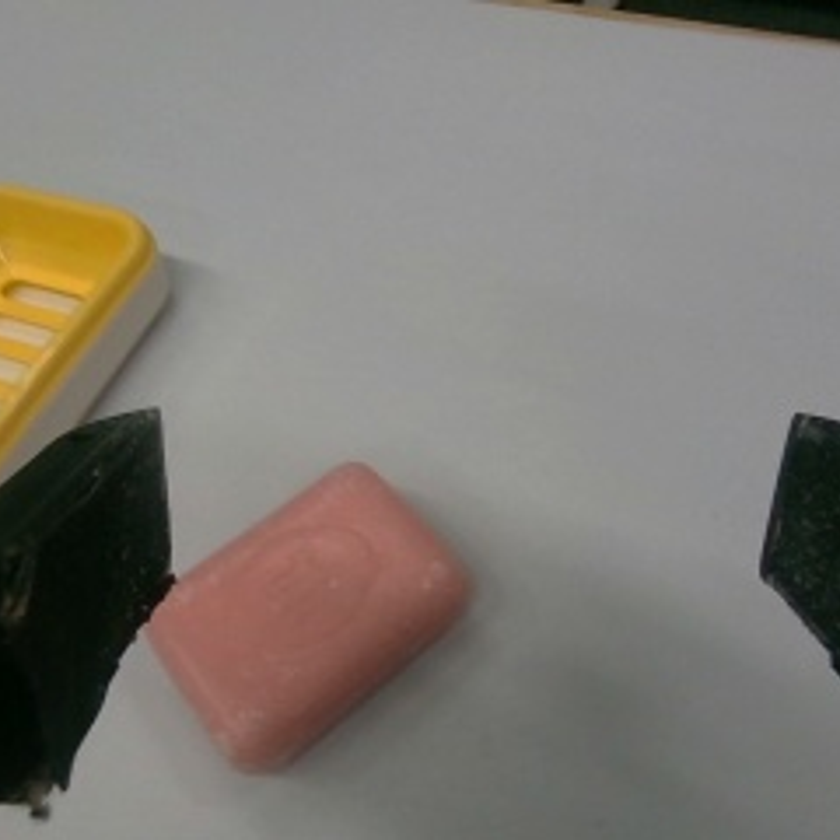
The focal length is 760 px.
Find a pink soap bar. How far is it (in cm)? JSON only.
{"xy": [313, 607], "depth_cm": 19.5}
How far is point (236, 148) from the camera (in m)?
0.358
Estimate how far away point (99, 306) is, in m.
0.257
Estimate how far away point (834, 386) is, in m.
0.261
